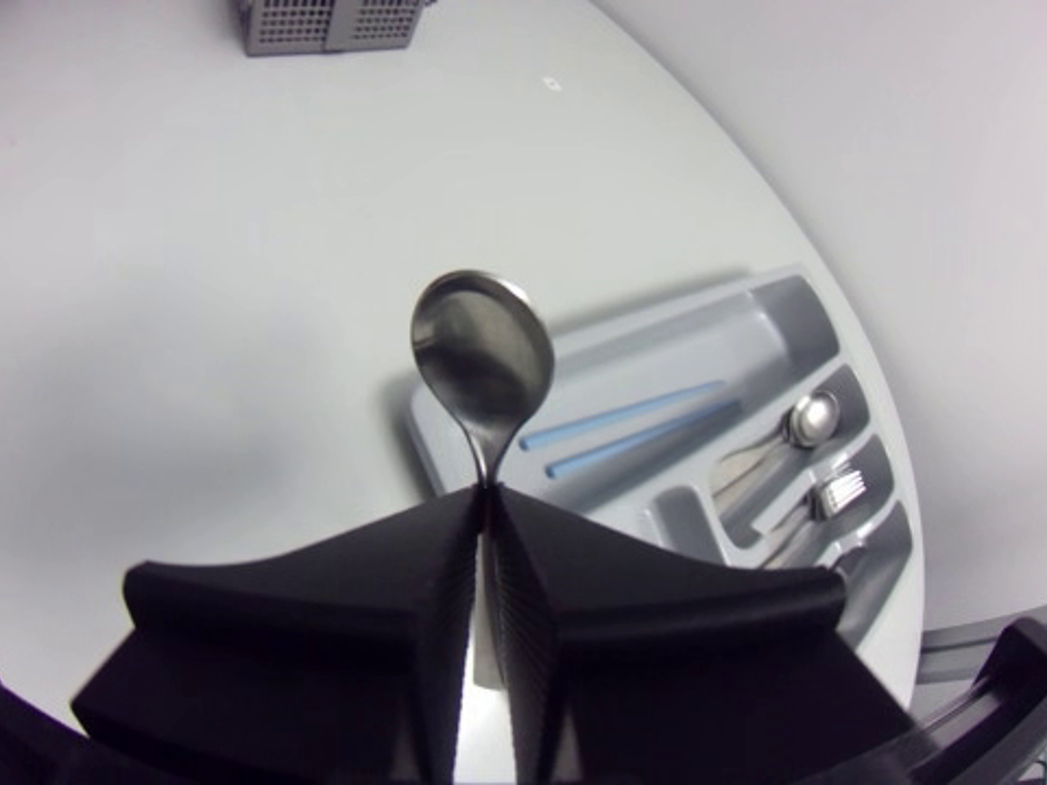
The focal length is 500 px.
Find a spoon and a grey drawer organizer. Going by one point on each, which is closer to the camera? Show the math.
Spoon: at (478, 358), depth ~ 10.0 cm
Grey drawer organizer: at (788, 328), depth ~ 38.2 cm
Depths: 10.0 < 38.2
Closer to the camera: spoon
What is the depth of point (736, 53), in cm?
49.3
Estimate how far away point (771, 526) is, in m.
0.276
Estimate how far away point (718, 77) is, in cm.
53.1
